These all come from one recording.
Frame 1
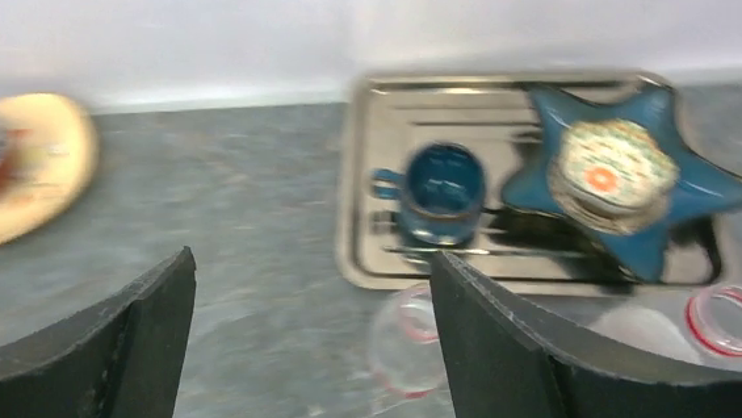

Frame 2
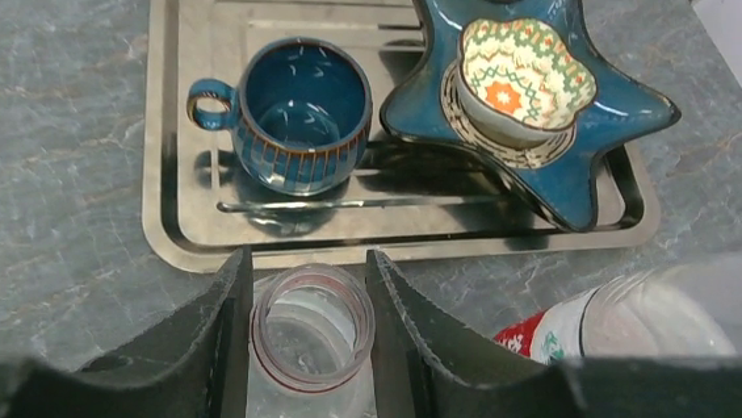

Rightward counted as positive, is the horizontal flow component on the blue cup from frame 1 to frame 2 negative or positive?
negative
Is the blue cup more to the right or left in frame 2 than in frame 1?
left
